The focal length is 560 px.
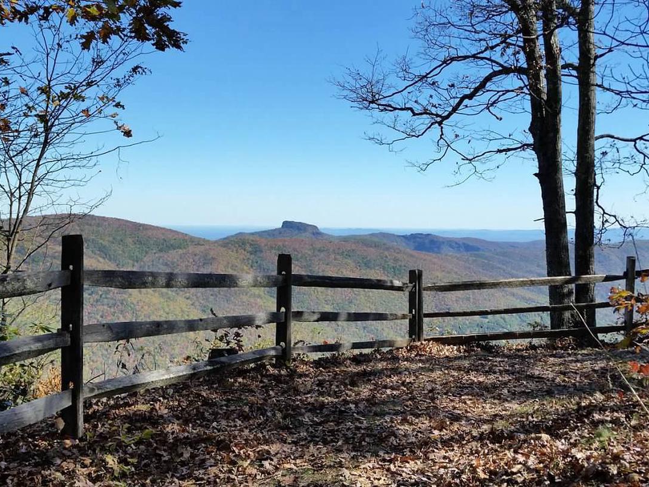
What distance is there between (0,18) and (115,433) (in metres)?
3.48

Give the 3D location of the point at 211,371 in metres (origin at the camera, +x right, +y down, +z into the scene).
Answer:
(-1.29, 1.47, 6.42)

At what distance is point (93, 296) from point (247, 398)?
6.60 meters

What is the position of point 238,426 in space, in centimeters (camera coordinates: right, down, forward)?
(-79, 168, 514)

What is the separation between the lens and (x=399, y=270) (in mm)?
27575

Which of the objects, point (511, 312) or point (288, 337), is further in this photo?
point (511, 312)

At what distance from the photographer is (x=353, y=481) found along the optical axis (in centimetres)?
403

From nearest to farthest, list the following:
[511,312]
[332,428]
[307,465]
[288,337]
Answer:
[307,465]
[332,428]
[288,337]
[511,312]

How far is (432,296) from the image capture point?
1081 centimetres

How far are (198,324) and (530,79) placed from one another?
801cm

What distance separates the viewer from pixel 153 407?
5516 mm

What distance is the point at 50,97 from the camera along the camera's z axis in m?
7.02

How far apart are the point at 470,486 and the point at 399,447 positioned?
1.08 m

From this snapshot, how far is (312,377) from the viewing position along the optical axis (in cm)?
706

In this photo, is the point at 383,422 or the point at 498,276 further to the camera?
the point at 498,276

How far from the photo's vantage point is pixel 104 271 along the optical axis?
5.06 metres

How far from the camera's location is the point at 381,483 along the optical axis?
3957 millimetres

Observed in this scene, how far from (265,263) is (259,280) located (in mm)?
20246

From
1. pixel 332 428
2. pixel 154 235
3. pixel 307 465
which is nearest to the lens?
pixel 307 465

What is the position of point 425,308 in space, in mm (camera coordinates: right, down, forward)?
(1799, 1149, 9874)

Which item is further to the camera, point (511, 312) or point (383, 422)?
point (511, 312)

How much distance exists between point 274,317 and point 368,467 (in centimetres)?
316

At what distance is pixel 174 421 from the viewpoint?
5.20 metres
